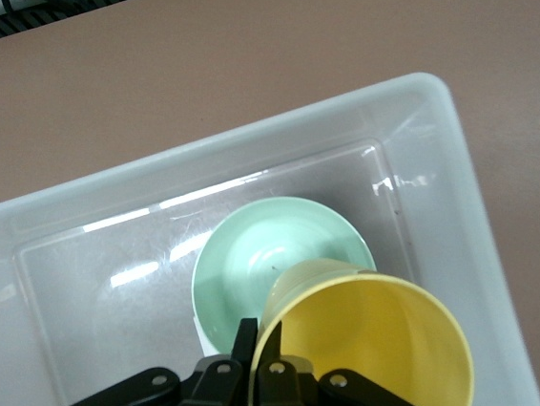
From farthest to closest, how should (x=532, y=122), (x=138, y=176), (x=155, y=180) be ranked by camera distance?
1. (x=532, y=122)
2. (x=155, y=180)
3. (x=138, y=176)

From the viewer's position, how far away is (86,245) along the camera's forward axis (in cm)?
29.0

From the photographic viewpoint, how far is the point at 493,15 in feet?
0.918

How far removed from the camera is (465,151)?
0.179m

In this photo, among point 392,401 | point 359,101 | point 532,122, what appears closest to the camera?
point 392,401

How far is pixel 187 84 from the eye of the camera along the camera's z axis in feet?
0.961

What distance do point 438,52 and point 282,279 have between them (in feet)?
0.705

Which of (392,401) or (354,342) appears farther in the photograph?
(354,342)

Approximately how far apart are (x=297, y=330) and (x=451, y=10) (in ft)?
0.864

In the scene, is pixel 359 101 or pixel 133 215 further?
pixel 133 215

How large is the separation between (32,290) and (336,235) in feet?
0.787

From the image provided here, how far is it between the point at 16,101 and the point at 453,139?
320mm

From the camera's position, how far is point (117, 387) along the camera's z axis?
0.350 feet

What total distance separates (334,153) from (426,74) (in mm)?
108

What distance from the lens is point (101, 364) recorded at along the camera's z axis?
287 millimetres

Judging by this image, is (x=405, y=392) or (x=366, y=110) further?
(x=366, y=110)

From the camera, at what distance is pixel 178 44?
295 mm

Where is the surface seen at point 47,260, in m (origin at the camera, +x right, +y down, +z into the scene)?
(-0.174, 0.045, 0.292)

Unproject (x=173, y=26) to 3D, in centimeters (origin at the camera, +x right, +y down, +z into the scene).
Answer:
(-7.6, -13.8, 29.6)

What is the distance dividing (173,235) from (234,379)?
189mm

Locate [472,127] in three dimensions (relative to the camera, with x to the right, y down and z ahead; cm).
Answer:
(15.5, -5.7, 27.7)

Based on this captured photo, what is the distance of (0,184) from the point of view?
29.9 centimetres

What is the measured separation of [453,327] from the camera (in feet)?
0.441
